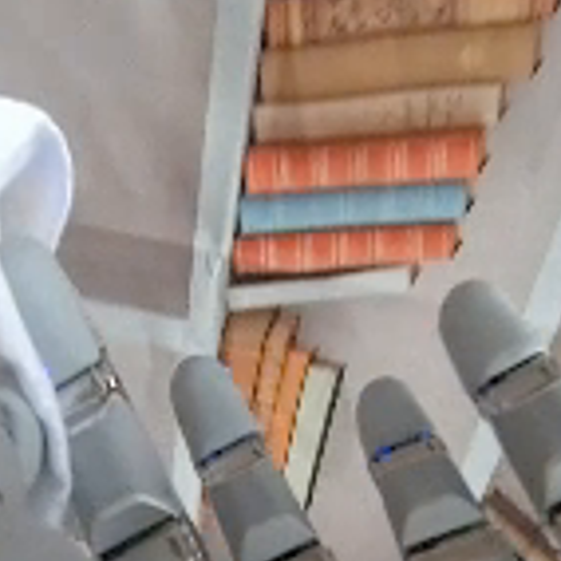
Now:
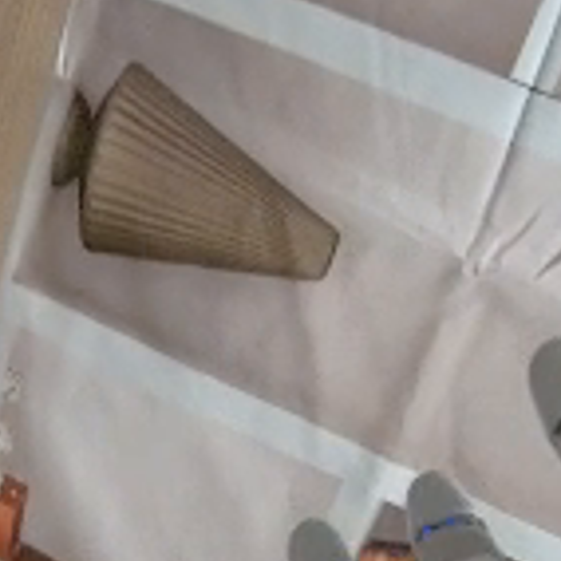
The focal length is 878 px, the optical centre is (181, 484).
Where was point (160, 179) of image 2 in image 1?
out of view
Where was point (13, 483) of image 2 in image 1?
out of view
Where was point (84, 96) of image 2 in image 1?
out of view
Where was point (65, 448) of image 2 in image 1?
out of view
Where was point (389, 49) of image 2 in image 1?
out of view
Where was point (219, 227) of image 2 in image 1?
out of view
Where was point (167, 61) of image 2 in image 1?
out of view
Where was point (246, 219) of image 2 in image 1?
out of view
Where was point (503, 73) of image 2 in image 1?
out of view
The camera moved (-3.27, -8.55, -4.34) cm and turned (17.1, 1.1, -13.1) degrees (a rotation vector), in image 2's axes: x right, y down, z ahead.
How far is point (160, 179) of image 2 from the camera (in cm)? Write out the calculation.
In image 1: out of view, so can't triangulate
Estimated depth ≈ 39.0 cm
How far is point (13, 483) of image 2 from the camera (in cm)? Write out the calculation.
In image 1: out of view, so can't triangulate
Estimated depth ≈ 46.8 cm
